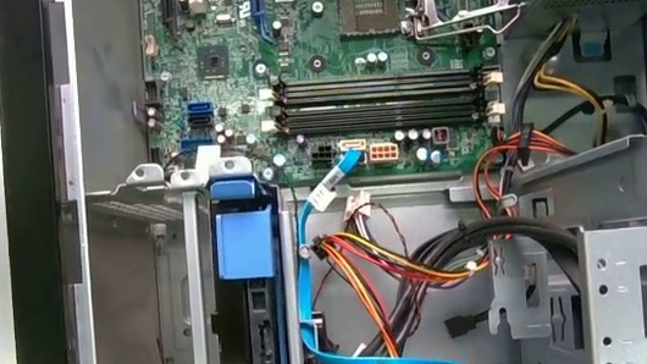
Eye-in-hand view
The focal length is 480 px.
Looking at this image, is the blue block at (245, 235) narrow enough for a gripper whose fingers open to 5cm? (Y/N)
Y

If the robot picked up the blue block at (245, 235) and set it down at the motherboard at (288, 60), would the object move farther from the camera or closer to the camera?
farther

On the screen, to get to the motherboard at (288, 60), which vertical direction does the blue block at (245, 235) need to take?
up

